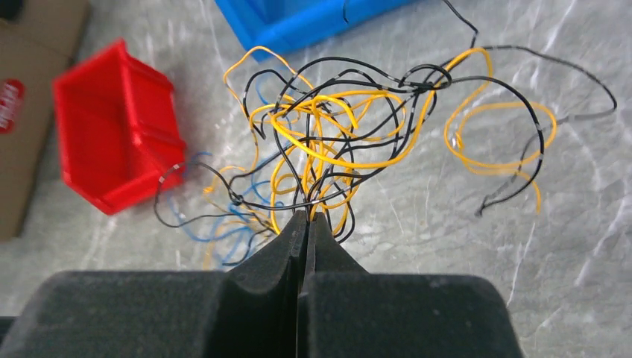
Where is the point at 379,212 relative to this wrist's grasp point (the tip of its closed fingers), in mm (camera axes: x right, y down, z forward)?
(64, 17, 179)

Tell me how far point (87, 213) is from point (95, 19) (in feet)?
1.053

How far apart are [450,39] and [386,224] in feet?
0.659

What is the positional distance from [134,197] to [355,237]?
0.275 meters

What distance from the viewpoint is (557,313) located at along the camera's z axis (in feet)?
0.878

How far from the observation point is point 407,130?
31.9 centimetres

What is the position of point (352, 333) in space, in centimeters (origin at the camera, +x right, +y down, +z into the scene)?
(0.3, 1.4, 3.0)

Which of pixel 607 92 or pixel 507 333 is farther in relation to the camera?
pixel 607 92

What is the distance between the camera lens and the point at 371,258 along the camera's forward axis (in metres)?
0.324

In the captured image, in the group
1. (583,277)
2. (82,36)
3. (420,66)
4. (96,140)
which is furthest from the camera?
(82,36)

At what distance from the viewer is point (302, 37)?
0.352m

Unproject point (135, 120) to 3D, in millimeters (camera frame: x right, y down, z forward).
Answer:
(-203, -62, 350)

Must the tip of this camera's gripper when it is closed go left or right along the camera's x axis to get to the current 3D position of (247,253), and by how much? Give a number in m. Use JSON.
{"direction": "left", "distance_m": 0.079}

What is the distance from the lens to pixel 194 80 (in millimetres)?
436

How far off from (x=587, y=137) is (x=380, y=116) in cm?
18.4

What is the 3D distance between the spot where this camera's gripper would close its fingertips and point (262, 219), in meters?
0.231

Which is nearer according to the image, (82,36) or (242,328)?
(242,328)

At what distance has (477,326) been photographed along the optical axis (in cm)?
3.0

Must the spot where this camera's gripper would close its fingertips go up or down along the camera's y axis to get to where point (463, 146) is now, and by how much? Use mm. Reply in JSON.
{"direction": "up", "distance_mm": 49}

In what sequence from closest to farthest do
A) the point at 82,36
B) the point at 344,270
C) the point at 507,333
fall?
the point at 507,333 < the point at 344,270 < the point at 82,36

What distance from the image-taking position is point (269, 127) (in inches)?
15.25

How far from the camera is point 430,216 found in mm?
312

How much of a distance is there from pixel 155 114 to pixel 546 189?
0.424 metres

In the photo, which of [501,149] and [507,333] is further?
[501,149]

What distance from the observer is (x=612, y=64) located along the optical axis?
282 mm

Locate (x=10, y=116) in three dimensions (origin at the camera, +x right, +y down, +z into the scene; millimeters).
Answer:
(-444, -87, 457)

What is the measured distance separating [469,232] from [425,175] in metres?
0.067
